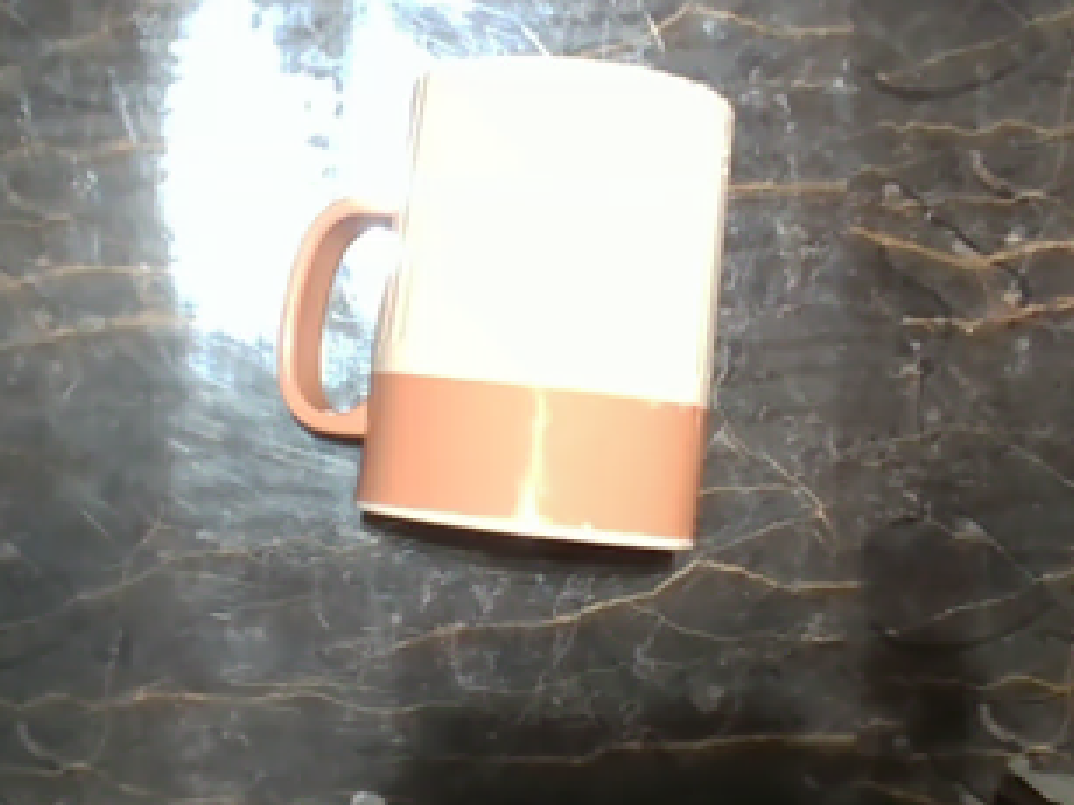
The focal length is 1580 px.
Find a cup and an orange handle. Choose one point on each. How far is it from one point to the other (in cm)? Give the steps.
Cup: pixel (530, 421), depth ≈ 34.7 cm
Orange handle: pixel (351, 218), depth ≈ 41.7 cm
Gap across the image ≈ 6.9 cm
Depth gap = 41.7 - 34.7 = 7.0 cm
Straight-line distance = √(gap across the image² + depth gap²) = √(6.9² + 7.0²) = 9.8 cm
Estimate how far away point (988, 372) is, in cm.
42.3
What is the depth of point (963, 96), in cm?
42.1
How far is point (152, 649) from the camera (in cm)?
42.5
